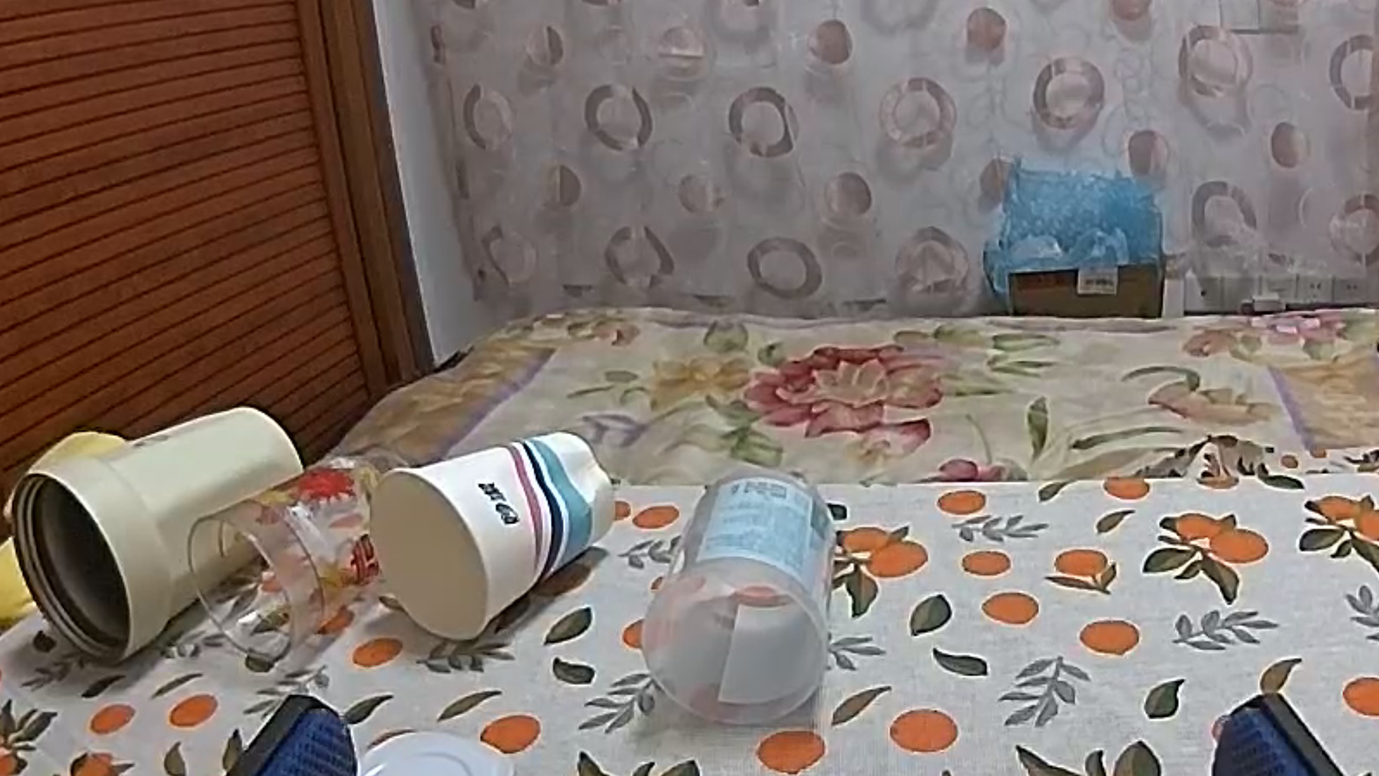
Q: Is the cup near (467, 531) small enough across to fit a 4 cm opening? Write 1 for yes and 0 for no.
A: 0
Q: How much does the cup near (467, 531) measure along its longest side (cm)? Leave out the unit.
A: 9.3
